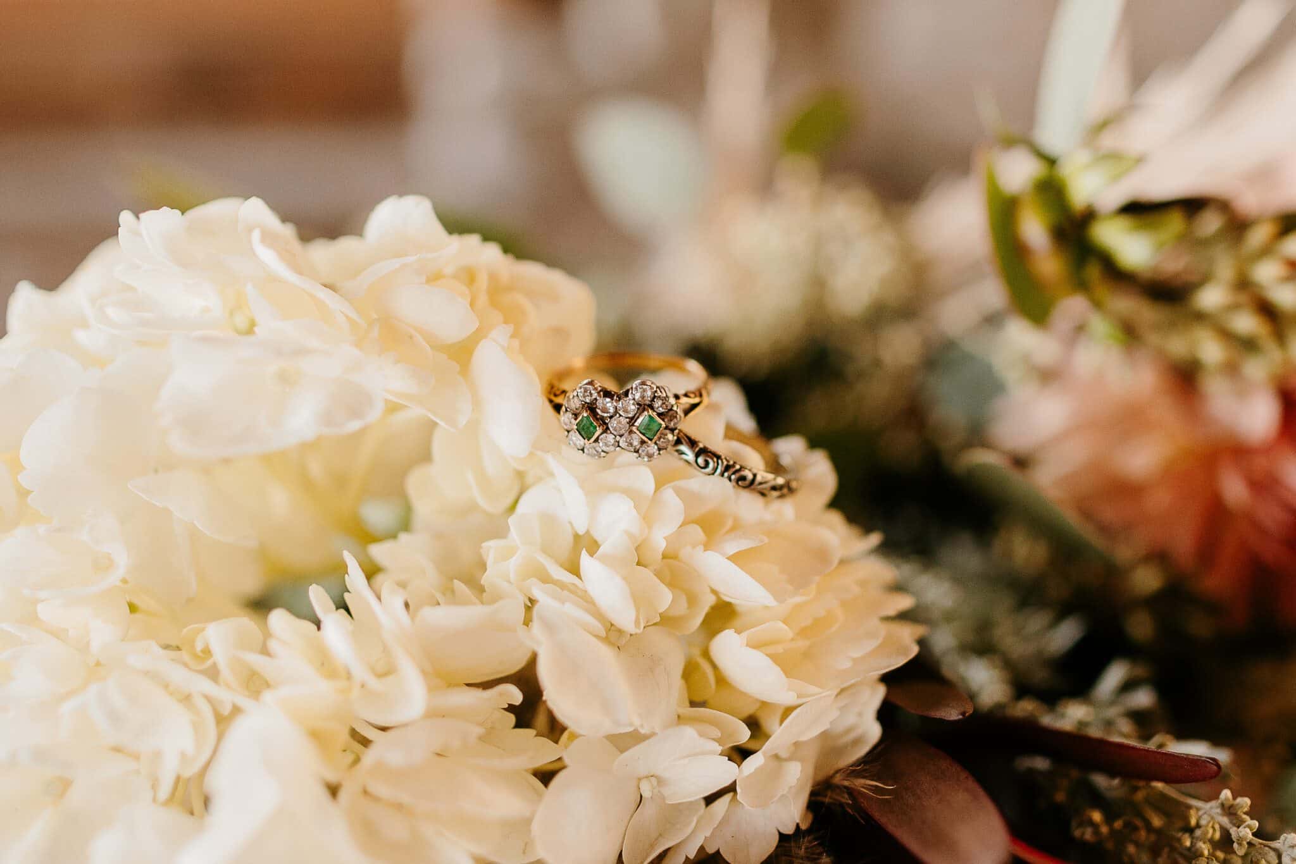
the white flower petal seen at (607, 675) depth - 4.6 inches
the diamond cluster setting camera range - 5.6 inches
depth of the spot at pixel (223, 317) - 5.0 inches
